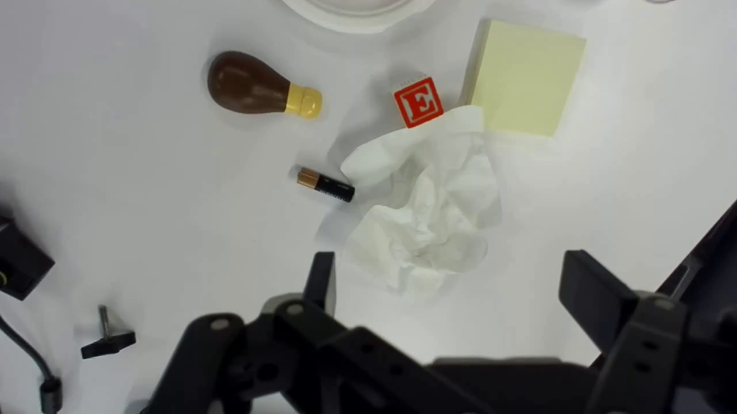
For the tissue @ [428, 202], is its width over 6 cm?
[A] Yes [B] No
[A] Yes

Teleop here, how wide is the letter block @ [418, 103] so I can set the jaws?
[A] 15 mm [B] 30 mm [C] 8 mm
[B] 30 mm

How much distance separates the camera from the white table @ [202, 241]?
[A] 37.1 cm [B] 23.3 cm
[A] 37.1 cm

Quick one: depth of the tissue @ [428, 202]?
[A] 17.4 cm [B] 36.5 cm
[B] 36.5 cm

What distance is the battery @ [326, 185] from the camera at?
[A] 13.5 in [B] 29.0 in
[A] 13.5 in

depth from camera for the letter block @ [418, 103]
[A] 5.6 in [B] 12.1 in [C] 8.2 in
[B] 12.1 in

